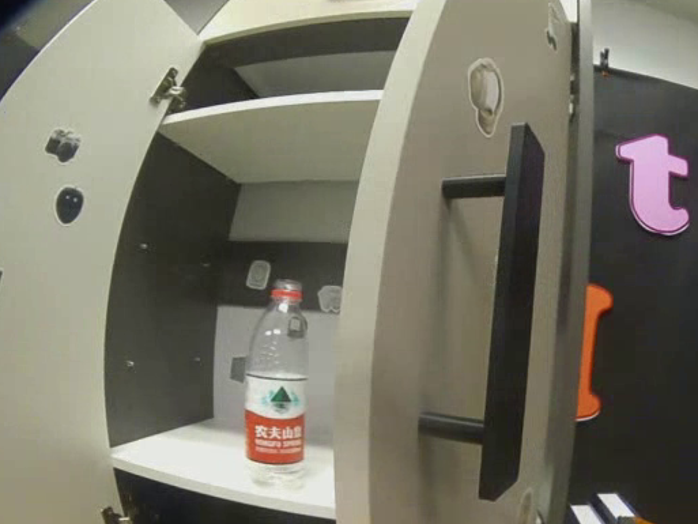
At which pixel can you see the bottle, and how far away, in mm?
(276,384), 421 mm

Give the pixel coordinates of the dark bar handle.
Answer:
(506, 313)

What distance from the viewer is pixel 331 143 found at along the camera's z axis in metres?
0.62

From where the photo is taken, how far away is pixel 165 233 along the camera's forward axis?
24.08 inches

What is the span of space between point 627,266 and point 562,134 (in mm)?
600

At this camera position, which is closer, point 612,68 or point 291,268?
point 291,268

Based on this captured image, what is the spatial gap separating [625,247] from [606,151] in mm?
276

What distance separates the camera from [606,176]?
854 mm

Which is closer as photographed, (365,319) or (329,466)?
(365,319)

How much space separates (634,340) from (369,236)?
0.85 meters

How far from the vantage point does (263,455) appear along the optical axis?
0.41m

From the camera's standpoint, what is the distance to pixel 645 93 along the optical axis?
905 mm

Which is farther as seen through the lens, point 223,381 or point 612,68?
point 612,68

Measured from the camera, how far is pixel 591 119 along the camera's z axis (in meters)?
0.38

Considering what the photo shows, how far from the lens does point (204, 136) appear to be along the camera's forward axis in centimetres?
59.7

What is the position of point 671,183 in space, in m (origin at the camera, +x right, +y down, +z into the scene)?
(0.724, -0.258, 0.813)

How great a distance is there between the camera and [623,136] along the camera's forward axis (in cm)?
87.4

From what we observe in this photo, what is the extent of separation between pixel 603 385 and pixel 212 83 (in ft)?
3.21

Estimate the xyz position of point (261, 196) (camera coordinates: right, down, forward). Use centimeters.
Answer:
(-16.9, -14.1, 80.8)
